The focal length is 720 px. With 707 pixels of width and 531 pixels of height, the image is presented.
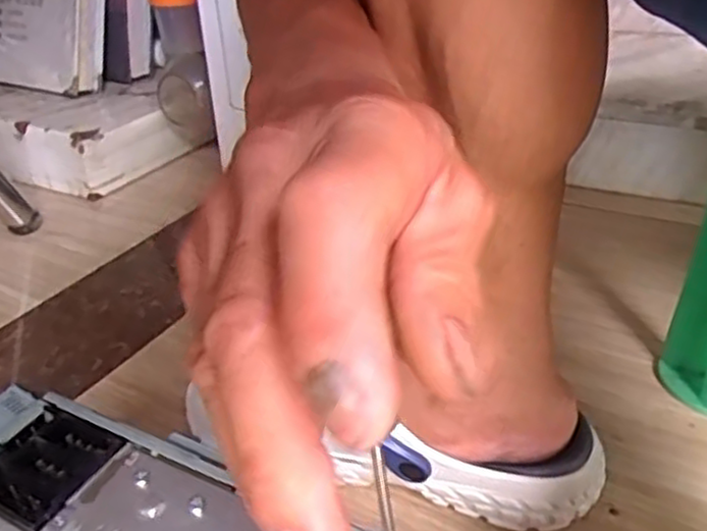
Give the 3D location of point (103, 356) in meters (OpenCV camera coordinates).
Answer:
(-0.219, 0.078, 0.631)

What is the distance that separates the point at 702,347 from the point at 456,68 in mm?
345

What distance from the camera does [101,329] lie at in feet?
2.19

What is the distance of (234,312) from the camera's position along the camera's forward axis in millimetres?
152

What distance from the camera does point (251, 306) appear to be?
0.498ft

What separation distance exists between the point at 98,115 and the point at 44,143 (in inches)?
3.98

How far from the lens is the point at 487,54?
275 millimetres

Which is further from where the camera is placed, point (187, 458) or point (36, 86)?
point (36, 86)

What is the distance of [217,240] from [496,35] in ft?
0.49

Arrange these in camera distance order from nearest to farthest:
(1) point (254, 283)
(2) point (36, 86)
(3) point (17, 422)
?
(1) point (254, 283) < (3) point (17, 422) < (2) point (36, 86)

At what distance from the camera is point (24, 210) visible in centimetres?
81.4

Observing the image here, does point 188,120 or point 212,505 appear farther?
point 188,120

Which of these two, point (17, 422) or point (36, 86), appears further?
point (36, 86)

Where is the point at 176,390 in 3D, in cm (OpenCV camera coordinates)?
(-15.8, 11.0, 64.6)

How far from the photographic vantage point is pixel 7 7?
103.3 cm

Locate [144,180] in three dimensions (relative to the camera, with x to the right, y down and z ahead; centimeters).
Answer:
(-28.1, -11.5, 95.1)

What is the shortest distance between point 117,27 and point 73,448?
2.904ft

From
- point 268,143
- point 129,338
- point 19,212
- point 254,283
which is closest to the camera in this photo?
point 254,283

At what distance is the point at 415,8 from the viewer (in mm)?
286

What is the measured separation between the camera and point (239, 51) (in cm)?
85.7

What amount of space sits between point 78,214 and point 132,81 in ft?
0.88

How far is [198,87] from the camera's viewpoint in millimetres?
912

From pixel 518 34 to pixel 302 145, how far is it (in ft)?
0.46
